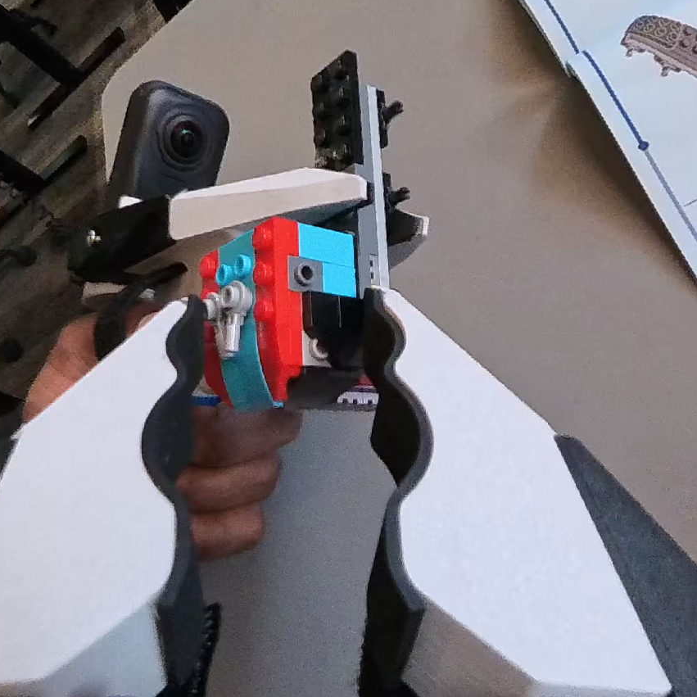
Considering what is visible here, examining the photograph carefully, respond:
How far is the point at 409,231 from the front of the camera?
0.179 m

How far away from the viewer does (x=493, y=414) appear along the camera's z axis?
102mm

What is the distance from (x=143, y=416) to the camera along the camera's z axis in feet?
0.309

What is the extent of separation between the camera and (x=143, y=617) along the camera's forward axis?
0.218 feet

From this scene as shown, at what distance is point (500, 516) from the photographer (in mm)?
84

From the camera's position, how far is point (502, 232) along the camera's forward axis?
0.279 m

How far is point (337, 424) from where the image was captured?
0.284 metres

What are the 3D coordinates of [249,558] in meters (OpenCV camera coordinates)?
(-0.044, 0.092, 0.280)

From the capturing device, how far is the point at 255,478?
227 millimetres

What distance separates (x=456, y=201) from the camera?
0.975 feet
